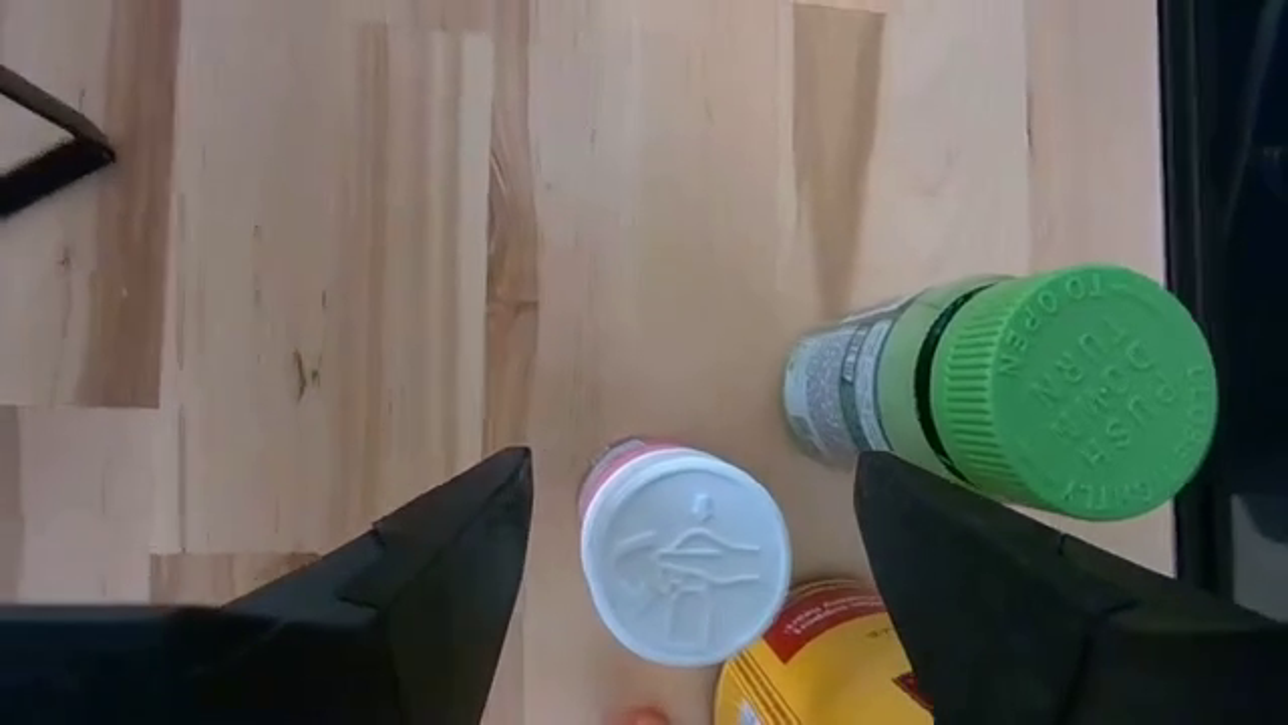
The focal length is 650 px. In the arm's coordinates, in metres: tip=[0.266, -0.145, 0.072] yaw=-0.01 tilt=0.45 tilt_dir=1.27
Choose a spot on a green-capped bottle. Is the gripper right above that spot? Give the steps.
Green-capped bottle: at (1007, 393)
Where the gripper would land: (692, 475)
Gap right in the picture ≈ 0.050 m
Gap up in the picture ≈ 0.014 m
Picture right, in the arm's axes = (cos(yaw), sin(yaw)) = (cos(-0.01), sin(-0.01)) = (1.000, -0.010)
Picture up, in the arm's axes = (-sin(yaw), cos(yaw)) = (0.010, 1.000)
Move = gap right × picture right + gap up × picture up = 0.050 × (1.000, -0.010) + 0.014 × (0.010, 1.000) = (0.050, 0.013) m
Target = tip + move = (0.266, -0.145) + (0.050, 0.013) = (0.316, -0.132) m
Distance to move = √(0.050² + 0.013²) = 0.052 m
Lined up (within 0.02 m)? 0.052 ≥ 0.02, so no
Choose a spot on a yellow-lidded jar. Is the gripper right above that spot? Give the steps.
Yellow-lidded jar: at (822, 661)
Where the gripper would land: (692, 475)
Gap right in the picture ≈ 0.040 m
Gap up in the picture ≈ -0.050 m
Picture right, in the arm's axes = (cos(yaw), sin(yaw)) = (cos(-0.01), sin(-0.01)) = (1.000, -0.010)
Picture up, in the arm's axes = (-sin(yaw), cos(yaw)) = (0.010, 1.000)
Move = gap right × picture right + gap up × picture up = 0.040 × (1.000, -0.010) + (-0.050) × (0.010, 1.000) = (0.040, -0.050) m
Target = tip + move = (0.266, -0.145) + (0.040, -0.050) = (0.306, -0.195) m
Distance to move = √(0.040² + (-0.050)²) = 0.064 m
Lined up (within 0.02 m)? 0.064 ≥ 0.02, so no
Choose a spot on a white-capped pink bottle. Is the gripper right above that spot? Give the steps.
White-capped pink bottle: at (681, 554)
Where the gripper would land: (692, 475)
Gap right in the picture ≈ -0.002 m
Gap up in the picture ≈ -0.015 m
Picture right, in the arm's axes = (cos(yaw), sin(yaw)) = (cos(-0.01), sin(-0.01)) = (1.000, -0.010)
Picture up, in the arm's axes = (-sin(yaw), cos(yaw)) = (0.010, 1.000)
Move = gap right × picture right + gap up × picture up = -0.002 × (1.000, -0.010) + (-0.015) × (0.010, 1.000) = (-0.002, -0.015) m
Target = tip + move = (0.266, -0.145) + (-0.002, -0.015) = (0.264, -0.160) m
Distance to move = √((-0.002)² + (-0.015)²) = 0.015 m
Lined up (within 0.02 m)? 0.015 < 0.02, so yes
